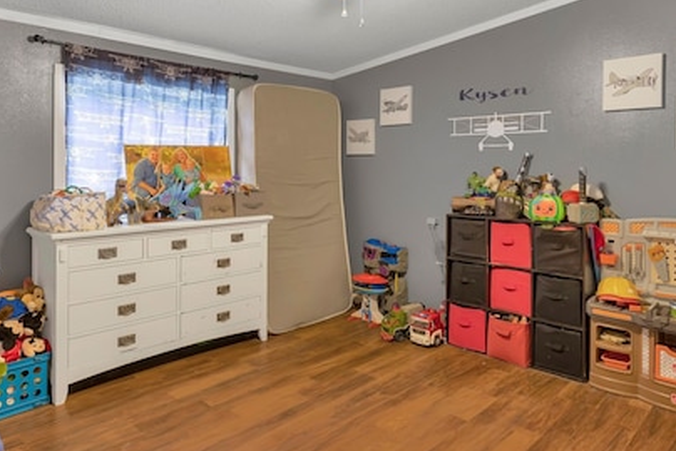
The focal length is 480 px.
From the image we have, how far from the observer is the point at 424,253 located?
13.0ft

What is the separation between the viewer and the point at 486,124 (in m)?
3.52

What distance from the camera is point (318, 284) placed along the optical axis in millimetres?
4028

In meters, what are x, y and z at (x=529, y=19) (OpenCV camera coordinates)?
(1.31, -1.42, 3.27)

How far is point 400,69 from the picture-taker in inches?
158

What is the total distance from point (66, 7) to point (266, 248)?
1.94 meters

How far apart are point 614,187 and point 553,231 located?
49cm

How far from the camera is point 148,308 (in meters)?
2.93

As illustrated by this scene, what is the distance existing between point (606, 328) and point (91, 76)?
352cm

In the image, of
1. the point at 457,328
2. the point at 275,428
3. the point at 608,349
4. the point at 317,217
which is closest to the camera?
the point at 275,428

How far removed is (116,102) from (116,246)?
1045 mm

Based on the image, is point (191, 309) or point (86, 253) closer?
point (86, 253)

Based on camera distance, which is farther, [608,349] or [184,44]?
[184,44]

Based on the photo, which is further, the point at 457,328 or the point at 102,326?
the point at 457,328

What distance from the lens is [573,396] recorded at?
2700mm

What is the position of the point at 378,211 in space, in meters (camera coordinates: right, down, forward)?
(0.36, -0.13, 4.27)

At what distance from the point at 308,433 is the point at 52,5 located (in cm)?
267

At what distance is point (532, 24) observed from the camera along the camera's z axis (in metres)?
3.25

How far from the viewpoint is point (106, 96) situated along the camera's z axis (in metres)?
3.14

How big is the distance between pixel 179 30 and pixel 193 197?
43.9 inches

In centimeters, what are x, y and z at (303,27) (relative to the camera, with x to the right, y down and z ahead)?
(-23, -135, 326)

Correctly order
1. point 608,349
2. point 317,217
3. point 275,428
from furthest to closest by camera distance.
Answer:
point 317,217
point 608,349
point 275,428

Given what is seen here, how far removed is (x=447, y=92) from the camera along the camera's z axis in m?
3.72
